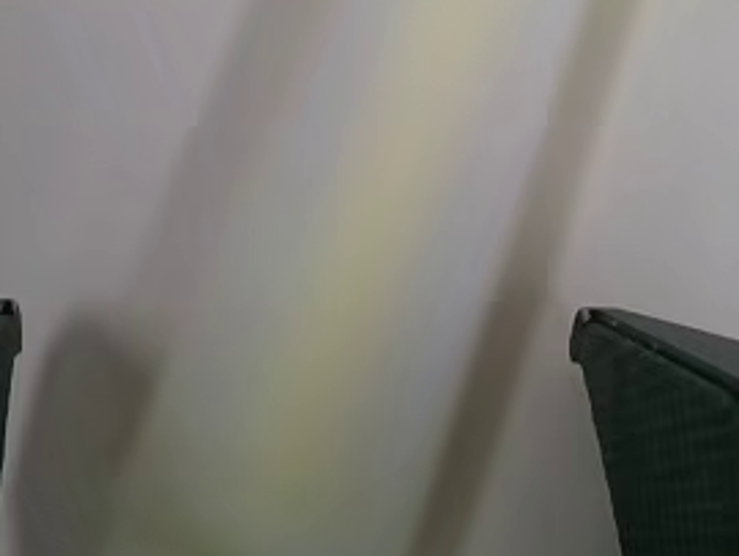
What depth would a depth sensor at the camera report for the spot at pixel (255,398)? 0.090 metres
From the camera, how far is the highlighter at (417,173)? 0.099 metres
Please tell me the depth of the spot at pixel (392,215) as seen from the camera. 0.097 metres
what depth is the spot at pixel (436,53) at 0.103 metres
Judging from the image, how far is the spot at pixel (663,121) from the highlighter at (417,173)? 0.030 metres
How far into the scene is the spot at pixel (452,26), counting from the camera? 0.104 metres
the depth at the spot at pixel (299,330)? 0.092 metres
Is the spot at pixel (663,121) further away from the camera than the spot at pixel (384,376)? Write 1 for yes and 0 for no. 1
